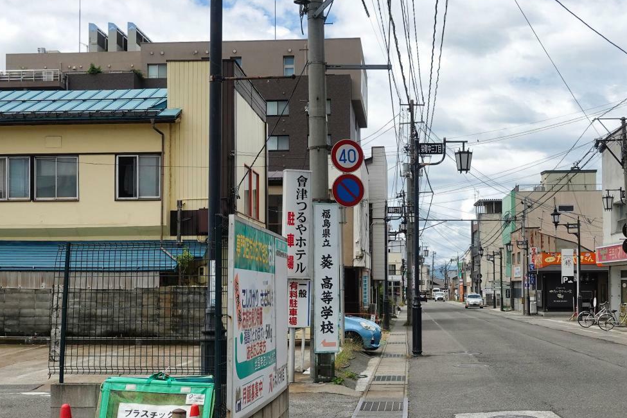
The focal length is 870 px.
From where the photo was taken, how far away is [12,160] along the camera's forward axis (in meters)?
28.6

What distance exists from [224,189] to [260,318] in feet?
10.5

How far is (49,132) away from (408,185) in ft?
58.0

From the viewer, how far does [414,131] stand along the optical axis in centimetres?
3083

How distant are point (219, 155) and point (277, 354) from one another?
153 centimetres

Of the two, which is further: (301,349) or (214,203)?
(301,349)

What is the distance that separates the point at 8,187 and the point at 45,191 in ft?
4.03

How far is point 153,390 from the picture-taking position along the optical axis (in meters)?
7.01

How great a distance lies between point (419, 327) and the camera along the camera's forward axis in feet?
80.5

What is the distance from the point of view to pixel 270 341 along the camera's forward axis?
20.3 feet

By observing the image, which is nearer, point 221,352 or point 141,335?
point 221,352

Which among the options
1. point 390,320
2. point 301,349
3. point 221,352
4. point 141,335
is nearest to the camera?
point 221,352

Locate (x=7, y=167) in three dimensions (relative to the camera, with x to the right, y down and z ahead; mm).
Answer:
(-9891, -1326, 28587)

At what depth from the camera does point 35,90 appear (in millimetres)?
32628

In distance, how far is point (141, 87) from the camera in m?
47.3

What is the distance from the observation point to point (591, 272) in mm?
60699

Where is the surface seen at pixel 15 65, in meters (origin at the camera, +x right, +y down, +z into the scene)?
(-22.04, -10.53, 65.84)

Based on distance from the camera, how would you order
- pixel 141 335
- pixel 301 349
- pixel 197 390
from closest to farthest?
pixel 197 390
pixel 141 335
pixel 301 349

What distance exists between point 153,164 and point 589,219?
4791 cm

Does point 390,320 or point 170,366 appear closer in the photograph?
point 170,366

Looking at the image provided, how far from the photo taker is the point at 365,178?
43064 millimetres

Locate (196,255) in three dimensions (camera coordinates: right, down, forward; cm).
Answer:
(-318, 127, 2381)

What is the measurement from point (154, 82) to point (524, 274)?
101 ft
